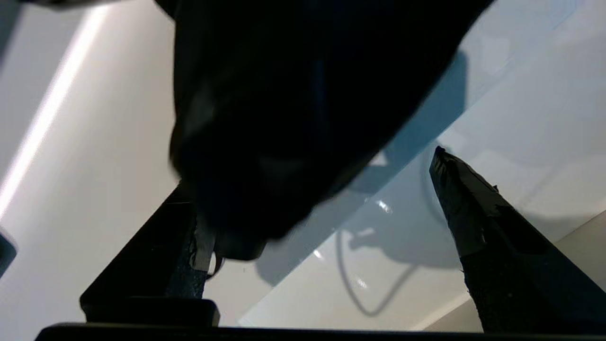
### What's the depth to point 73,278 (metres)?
That's 0.260 metres.

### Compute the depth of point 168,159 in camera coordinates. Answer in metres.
It's 0.210 metres away.

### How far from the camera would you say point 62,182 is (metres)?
Estimated at 0.236 metres.

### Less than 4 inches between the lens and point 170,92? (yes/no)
no

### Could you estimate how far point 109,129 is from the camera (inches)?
Somewhere near 8.4 inches.

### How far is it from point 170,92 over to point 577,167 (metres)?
It's about 0.328 metres.

